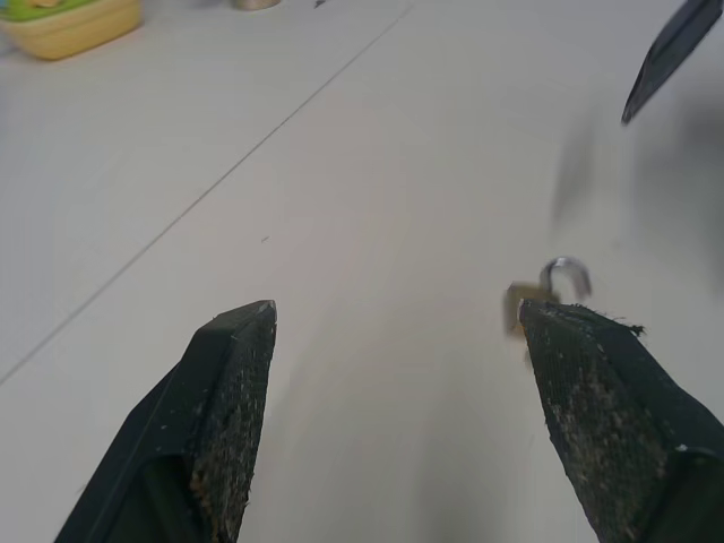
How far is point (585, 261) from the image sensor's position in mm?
220

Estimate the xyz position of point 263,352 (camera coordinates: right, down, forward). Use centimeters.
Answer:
(-2.0, 1.6, 9.1)

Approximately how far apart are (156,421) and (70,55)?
1.864 ft

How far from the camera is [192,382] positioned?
0.067 meters

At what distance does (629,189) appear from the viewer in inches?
10.06

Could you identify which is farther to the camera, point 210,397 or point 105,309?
point 105,309

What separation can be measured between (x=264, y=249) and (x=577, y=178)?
18.9 cm

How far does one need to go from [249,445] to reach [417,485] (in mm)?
80

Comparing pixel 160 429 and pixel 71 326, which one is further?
pixel 71 326

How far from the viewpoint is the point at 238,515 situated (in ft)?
0.239

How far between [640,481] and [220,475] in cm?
6.0

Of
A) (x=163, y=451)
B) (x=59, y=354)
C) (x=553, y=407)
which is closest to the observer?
(x=163, y=451)

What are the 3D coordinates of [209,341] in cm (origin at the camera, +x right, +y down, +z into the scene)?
(-2.6, 1.1, 7.5)

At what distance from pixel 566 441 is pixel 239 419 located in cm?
5.8

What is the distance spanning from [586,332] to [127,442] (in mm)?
73

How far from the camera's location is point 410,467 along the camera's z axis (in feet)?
0.476

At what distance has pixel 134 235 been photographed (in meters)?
0.255

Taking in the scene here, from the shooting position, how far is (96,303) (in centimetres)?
21.9

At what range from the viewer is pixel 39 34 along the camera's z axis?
450 millimetres

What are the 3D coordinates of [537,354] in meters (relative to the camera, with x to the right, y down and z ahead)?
(0.037, 0.017, 0.093)

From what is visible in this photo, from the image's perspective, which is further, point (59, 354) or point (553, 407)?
point (59, 354)

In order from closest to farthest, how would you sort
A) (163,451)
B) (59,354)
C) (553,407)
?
(163,451)
(553,407)
(59,354)

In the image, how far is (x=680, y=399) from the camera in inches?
2.45
